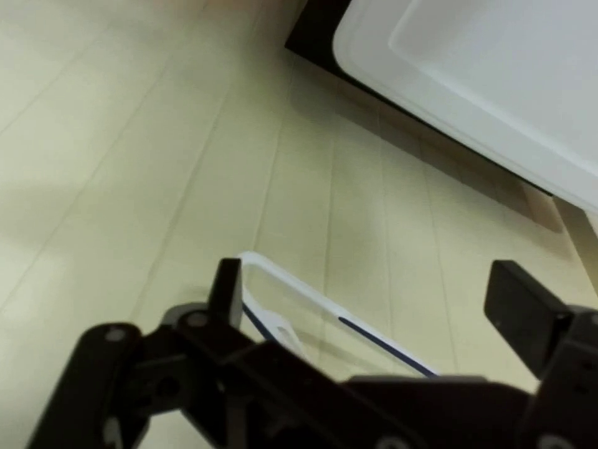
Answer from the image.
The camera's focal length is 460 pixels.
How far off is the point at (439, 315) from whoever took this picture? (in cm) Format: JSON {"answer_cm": 55.7}
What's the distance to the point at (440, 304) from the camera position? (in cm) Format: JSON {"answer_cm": 57.1}
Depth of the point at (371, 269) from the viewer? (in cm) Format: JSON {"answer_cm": 54.6}
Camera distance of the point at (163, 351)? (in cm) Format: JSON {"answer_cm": 11.1}
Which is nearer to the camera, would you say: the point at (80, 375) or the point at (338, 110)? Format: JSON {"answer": "point at (80, 375)"}
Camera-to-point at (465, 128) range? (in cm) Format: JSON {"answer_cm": 59.5}
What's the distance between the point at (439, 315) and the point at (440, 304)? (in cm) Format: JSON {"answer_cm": 1.9}
